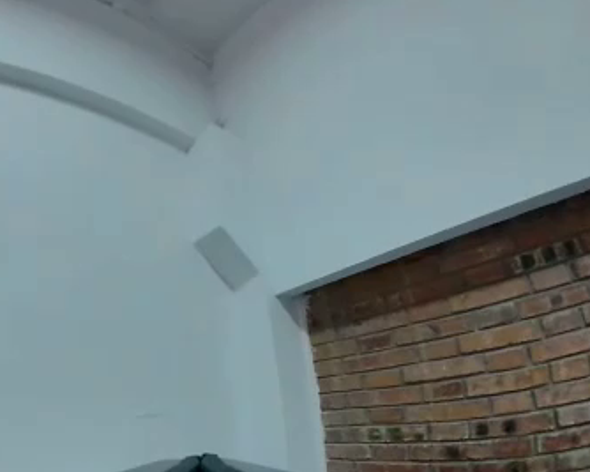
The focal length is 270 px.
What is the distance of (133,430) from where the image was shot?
0.423 m

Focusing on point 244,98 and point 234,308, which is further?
point 244,98

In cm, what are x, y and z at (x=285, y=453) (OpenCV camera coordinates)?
(1.2, 61.0, 61.4)

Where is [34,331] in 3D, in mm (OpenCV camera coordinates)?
(-535, 164, 358)

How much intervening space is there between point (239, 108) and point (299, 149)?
0.469m

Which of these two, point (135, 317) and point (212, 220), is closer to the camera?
point (135, 317)

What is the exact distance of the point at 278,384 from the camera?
0.716 meters

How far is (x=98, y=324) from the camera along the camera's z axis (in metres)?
0.489

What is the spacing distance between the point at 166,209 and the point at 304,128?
568 millimetres

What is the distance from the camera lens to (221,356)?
2.506ft

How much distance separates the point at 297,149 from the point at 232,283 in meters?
0.530

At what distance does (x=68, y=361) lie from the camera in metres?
0.386

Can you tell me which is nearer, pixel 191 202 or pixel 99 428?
pixel 99 428

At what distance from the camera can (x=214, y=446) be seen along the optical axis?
0.579 meters

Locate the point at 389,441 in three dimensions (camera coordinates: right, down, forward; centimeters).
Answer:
(32.8, 57.2, 66.6)

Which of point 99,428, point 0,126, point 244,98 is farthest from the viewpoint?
point 244,98

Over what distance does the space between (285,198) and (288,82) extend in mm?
549

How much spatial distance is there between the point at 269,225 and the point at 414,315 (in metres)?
0.542

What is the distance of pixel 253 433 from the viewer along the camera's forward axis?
66.9 cm

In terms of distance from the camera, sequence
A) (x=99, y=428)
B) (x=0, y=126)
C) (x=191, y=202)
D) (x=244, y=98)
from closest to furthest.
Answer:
(x=99, y=428), (x=0, y=126), (x=191, y=202), (x=244, y=98)

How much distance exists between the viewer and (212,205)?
2.972 feet

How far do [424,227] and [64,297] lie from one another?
2.963ft

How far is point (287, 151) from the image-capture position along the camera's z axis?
1.029m
